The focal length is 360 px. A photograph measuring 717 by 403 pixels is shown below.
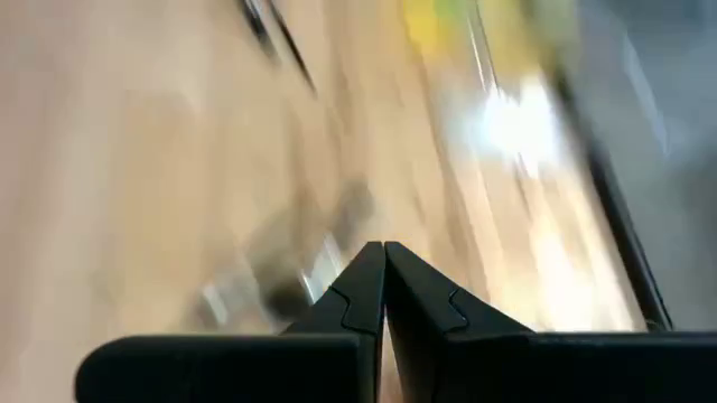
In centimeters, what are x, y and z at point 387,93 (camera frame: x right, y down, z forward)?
(3.5, -12.3, 42.3)

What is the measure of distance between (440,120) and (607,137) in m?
0.307

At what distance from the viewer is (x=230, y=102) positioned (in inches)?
13.59

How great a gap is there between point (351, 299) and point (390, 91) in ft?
1.266

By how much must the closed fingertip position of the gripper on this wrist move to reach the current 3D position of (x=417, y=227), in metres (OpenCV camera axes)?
(0.050, 0.010, 0.257)

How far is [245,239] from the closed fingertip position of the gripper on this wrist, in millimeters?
219

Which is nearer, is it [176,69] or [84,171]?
[84,171]

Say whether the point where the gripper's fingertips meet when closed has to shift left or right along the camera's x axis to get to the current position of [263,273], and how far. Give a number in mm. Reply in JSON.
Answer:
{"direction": "left", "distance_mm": 86}

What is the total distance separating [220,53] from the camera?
14.28 inches

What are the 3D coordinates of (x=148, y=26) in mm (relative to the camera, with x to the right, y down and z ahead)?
(-200, -166, 346)

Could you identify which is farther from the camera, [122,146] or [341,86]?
[341,86]

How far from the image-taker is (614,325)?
0.408 metres

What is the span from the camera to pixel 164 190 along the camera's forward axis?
0.962 ft

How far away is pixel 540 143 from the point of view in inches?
19.07

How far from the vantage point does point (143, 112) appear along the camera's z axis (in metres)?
0.312

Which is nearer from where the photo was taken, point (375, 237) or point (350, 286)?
point (350, 286)

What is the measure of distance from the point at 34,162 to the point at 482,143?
433mm

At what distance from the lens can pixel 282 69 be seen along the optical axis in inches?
15.04

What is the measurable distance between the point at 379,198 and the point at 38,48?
12.57 inches

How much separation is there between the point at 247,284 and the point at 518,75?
46.9 centimetres

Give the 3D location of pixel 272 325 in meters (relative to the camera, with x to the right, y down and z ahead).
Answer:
(-0.065, 0.098, 0.282)

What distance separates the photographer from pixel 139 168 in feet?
0.961

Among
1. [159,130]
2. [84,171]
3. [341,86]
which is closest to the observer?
[84,171]

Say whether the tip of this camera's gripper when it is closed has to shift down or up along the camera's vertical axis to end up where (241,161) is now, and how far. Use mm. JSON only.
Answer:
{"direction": "up", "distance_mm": 52}

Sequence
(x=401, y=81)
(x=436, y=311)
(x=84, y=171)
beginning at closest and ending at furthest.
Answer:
(x=436, y=311) < (x=84, y=171) < (x=401, y=81)

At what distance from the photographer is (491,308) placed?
0.224ft

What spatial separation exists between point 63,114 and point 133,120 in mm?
49
